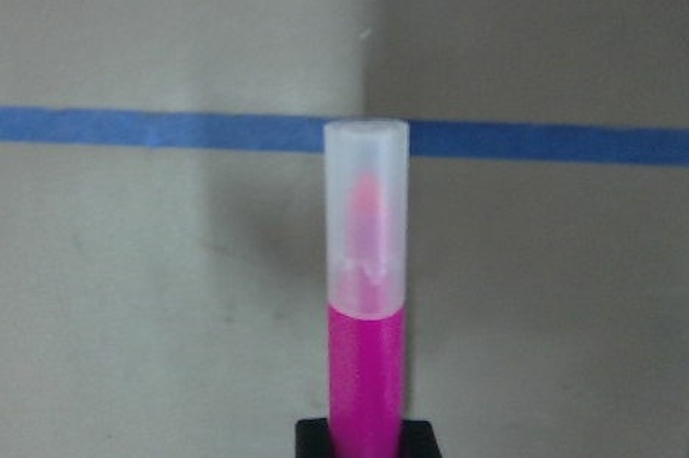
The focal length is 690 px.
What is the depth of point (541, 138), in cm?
18.4
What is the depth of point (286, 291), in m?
0.201
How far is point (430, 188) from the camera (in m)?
0.190
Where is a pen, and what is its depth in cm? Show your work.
Position in the image: (367, 151)
Endpoints: (330, 344), (402, 344)
Span in the image = 402 - 330 = 72 px
True span: about 1.5 cm
Distance = focal length * true span / span in the image = 690 * 1.5 / 72 = 14.4 cm
